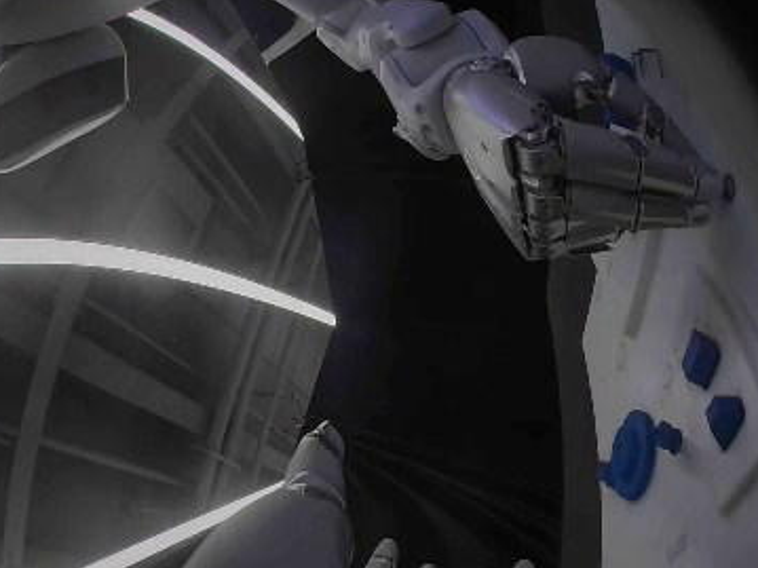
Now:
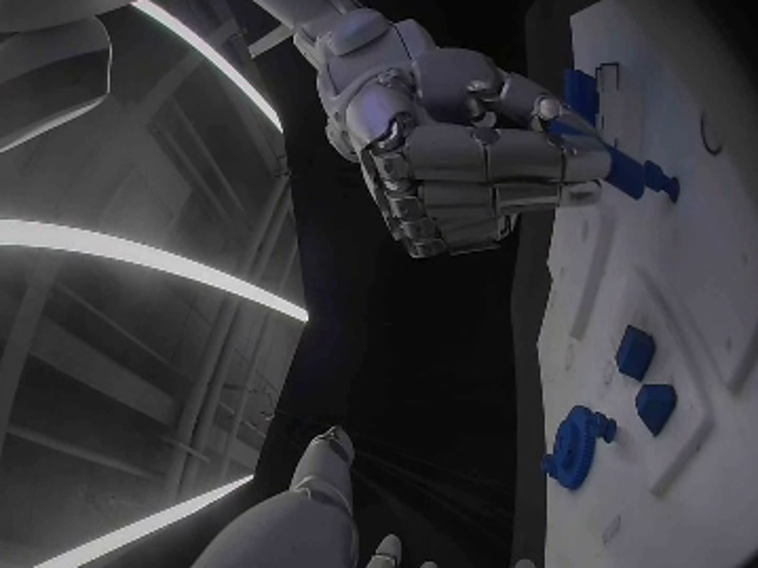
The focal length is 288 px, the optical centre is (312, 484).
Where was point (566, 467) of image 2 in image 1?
[626, 477]
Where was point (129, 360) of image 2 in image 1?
[159, 370]
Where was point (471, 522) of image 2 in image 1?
[509, 526]
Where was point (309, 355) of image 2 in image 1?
[338, 359]
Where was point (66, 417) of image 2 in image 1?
[98, 428]
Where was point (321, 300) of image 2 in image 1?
[349, 304]
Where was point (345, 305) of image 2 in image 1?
[373, 307]
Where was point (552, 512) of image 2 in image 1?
[607, 523]
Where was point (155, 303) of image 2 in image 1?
[182, 313]
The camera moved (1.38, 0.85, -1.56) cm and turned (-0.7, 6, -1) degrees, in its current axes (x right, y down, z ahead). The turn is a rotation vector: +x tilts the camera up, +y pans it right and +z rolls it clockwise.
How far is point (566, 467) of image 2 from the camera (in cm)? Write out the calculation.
Same point in image 1: (626, 477)
Lens distortion: too large to triangulate
Estimated depth ≈ 16.9 cm
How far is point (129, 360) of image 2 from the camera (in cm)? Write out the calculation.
Same point in image 1: (159, 370)
Lens distortion: too large to triangulate
Estimated depth ≈ 204.7 cm
